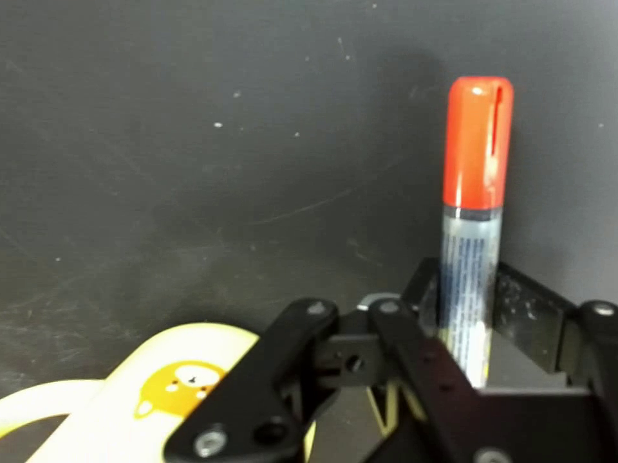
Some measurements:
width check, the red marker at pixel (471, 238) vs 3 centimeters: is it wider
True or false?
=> False.
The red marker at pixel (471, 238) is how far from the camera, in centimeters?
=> Roughly 14.5 centimeters from the viewpoint.
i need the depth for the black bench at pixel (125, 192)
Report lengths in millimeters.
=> The depth is 182 millimeters.
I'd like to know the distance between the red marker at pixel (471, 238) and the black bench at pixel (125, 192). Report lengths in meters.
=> They're about 0.132 meters apart.
